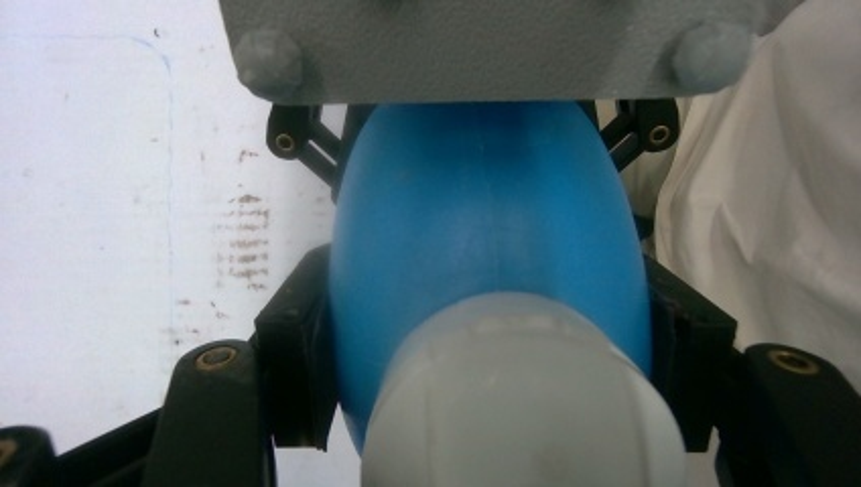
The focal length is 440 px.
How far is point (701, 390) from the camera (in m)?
0.075
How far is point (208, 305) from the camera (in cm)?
34.5
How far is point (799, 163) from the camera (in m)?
0.353
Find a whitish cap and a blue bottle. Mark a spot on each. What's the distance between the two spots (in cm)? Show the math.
Whitish cap: pixel (522, 404), depth ≈ 5.3 cm
Blue bottle: pixel (488, 222), depth ≈ 7.2 cm
Difference in the image plane ≈ 2.3 cm
Depth difference = 7.2 - 5.3 = 1.9 cm
Distance = √(difference in the image plane² + depth difference²) = √(2.3² + 1.9²) = 3.0 cm
